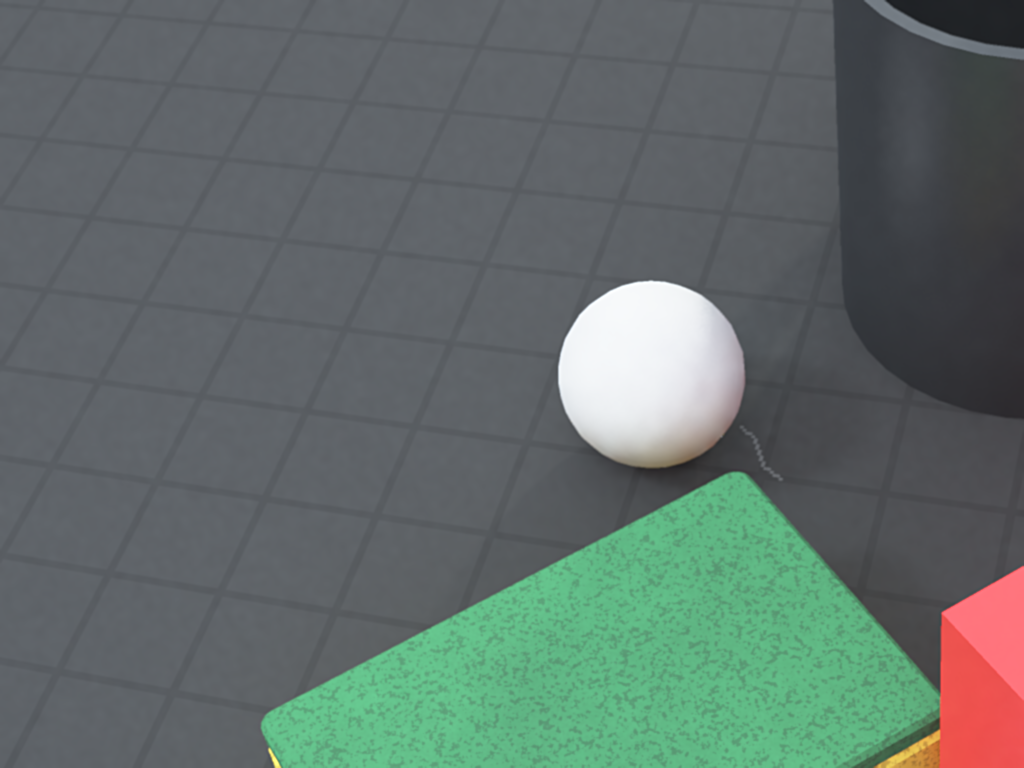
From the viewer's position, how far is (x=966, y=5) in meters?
0.503

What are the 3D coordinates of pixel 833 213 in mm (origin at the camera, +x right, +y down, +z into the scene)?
(77, -41, 535)

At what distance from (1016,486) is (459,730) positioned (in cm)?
13.8

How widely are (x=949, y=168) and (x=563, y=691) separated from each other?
0.128 metres

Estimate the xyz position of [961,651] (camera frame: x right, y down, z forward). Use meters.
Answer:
(0.072, 0.043, 0.360)

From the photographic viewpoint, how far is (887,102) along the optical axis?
0.441 meters

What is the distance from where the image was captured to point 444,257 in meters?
0.542

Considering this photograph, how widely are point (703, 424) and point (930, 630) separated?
0.205ft

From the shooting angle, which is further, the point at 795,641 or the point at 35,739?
the point at 35,739

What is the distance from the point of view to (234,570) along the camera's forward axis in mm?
483

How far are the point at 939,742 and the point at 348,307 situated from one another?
0.634ft

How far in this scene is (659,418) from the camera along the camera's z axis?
0.462 metres

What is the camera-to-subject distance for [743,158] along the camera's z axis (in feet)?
1.814

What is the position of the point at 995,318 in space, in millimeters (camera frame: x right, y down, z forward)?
(100, -14, 464)

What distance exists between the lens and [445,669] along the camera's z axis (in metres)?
0.419

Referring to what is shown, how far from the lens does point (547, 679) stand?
0.414m

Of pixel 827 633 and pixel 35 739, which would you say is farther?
pixel 35 739

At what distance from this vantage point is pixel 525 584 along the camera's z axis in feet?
1.412

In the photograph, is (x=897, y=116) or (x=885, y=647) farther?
(x=897, y=116)

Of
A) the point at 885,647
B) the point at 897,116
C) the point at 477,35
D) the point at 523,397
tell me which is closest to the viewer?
the point at 885,647

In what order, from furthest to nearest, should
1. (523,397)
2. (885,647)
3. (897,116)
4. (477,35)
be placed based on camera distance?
(477,35) > (523,397) > (897,116) > (885,647)

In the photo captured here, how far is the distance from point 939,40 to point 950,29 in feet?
0.294

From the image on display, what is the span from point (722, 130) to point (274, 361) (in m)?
0.128
